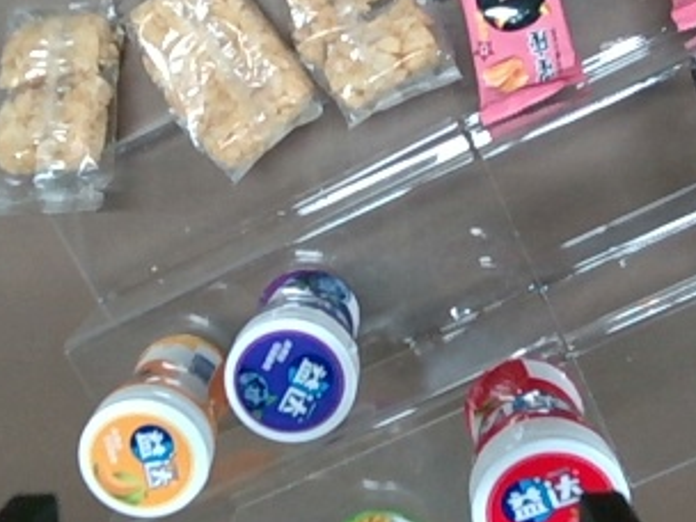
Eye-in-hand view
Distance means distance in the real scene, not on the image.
A straight line from the spot at pixel [635, 60] to the spot at pixel [204, 317] would be 29 centimetres long.
Comparing the spot at pixel [204, 317] and the spot at pixel [424, 51], the smaller distance from the camera belongs to the spot at pixel [424, 51].
The spot at pixel [635, 60] sits 48 centimetres from the camera.
The distance from the camera to the spot at pixel [617, 40] comes out to 48 centimetres.
Depth-wise, the spot at pixel [376, 328] exceeds the spot at pixel [255, 74] by 8 centimetres.
The distance from the camera to the spot at pixel [362, 344] comes out to 54 centimetres.
The segment joining the spot at pixel [255, 74] and the spot at pixel [376, 328] has a length of 17 centimetres.
